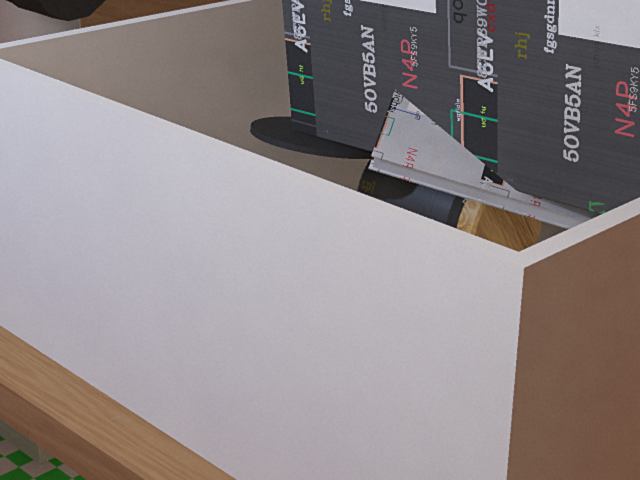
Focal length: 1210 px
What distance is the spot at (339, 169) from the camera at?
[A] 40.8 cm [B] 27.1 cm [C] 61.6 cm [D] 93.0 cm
D
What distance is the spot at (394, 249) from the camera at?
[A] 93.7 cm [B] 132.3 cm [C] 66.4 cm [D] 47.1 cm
D
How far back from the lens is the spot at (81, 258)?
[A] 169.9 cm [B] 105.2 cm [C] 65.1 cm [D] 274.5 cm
C
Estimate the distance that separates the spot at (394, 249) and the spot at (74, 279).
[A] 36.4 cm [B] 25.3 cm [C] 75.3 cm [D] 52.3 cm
B
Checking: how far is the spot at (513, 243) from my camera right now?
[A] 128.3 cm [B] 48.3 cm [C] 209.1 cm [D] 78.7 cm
D
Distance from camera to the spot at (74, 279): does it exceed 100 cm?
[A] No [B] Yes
A
